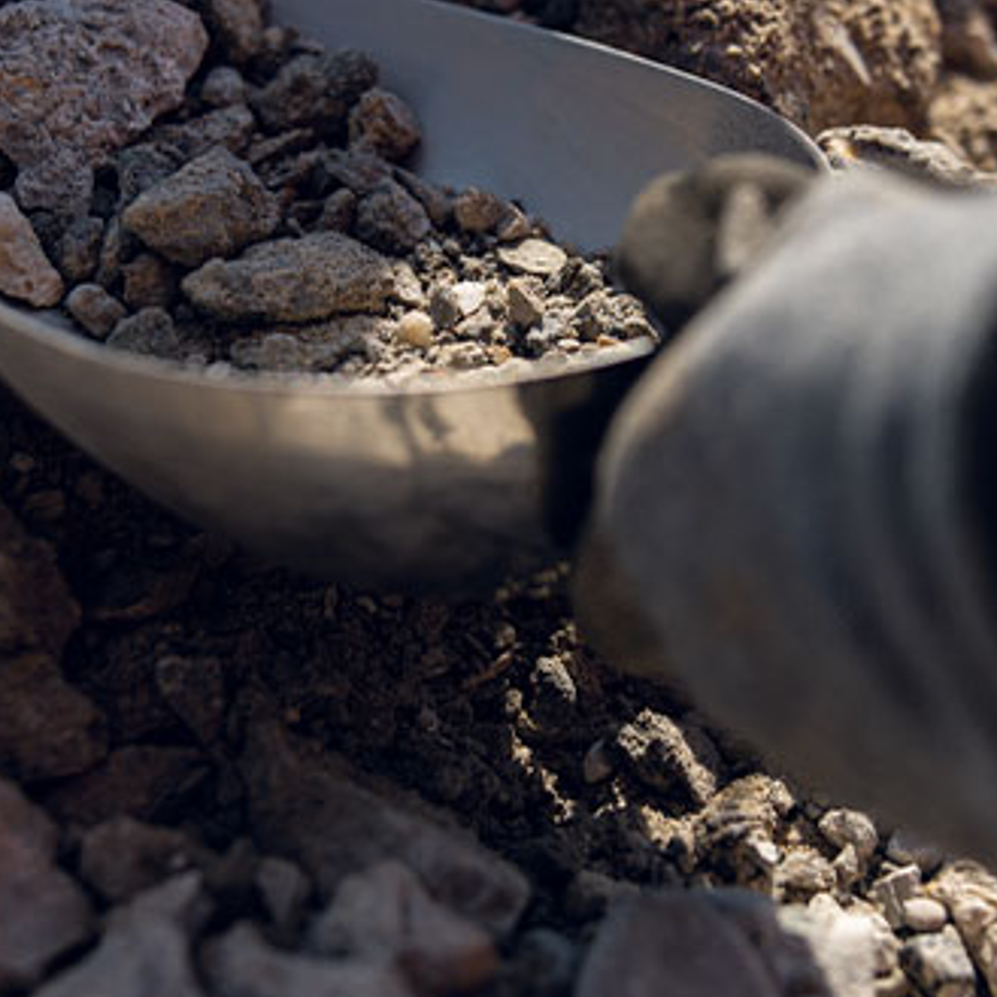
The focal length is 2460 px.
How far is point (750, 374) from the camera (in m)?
0.342
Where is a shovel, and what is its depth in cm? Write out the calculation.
Location: (377, 437)
Endpoints: (77, 437), (795, 128)
Size in pixels = √((795 - 77)² + (437 - 128)²) = 782 px
Real size ≈ 12.5 cm
Depth = focal length · real size / size in pixels = 2460 · 12.5 / 782 = 39.3 cm
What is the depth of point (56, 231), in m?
0.437
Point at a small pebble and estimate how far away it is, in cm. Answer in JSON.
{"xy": [10, 253], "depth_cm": 42.5}
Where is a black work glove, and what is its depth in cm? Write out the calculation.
Location: (843, 507)
Endpoints: (734, 162), (953, 846)
Size in pixels = √((953 - 734)² + (846 - 162)²) = 718 px
Real size ≈ 9.9 cm
Depth = focal length · real size / size in pixels = 2460 · 9.9 / 718 = 33.9 cm
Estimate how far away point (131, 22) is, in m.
0.455
